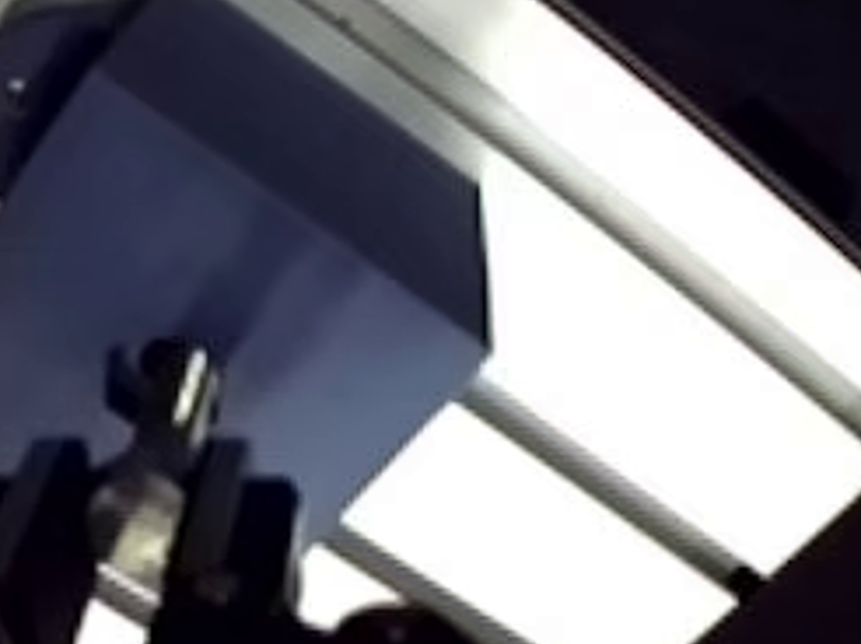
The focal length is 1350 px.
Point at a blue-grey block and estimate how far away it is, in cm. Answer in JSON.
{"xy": [229, 215], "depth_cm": 19.7}
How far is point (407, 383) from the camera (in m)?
0.21
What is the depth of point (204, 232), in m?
0.20
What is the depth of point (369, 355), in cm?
20.6
